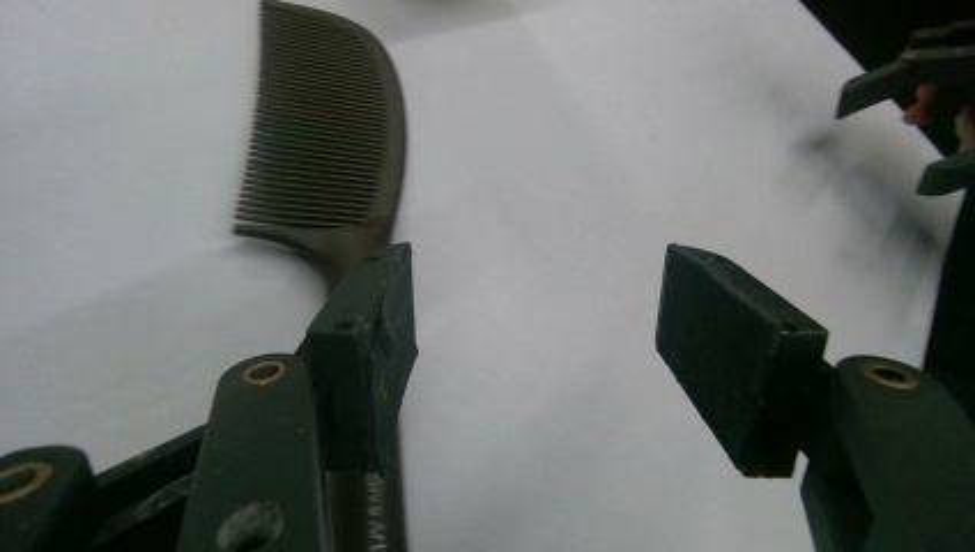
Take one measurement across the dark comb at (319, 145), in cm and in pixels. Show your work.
Physical size ≈ 5.1 cm
Edges: (251, 137), (404, 155)
Apparent size = √((404 − 251)² + (155 − 137)²) = 154 px
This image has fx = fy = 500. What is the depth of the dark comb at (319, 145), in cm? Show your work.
Distance from the camera = focal length × physical size ÷ apparent size = 500 × 5.1 ÷ 154 = 16.6 cm
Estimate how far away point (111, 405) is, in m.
0.118
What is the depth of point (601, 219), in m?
0.224
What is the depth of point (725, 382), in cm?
8.2
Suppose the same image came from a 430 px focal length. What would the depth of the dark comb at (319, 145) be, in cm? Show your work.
Distance from the camera = focal length × physical size ÷ apparent size = 430 × 5.1 ÷ 154 = 14.2 cm
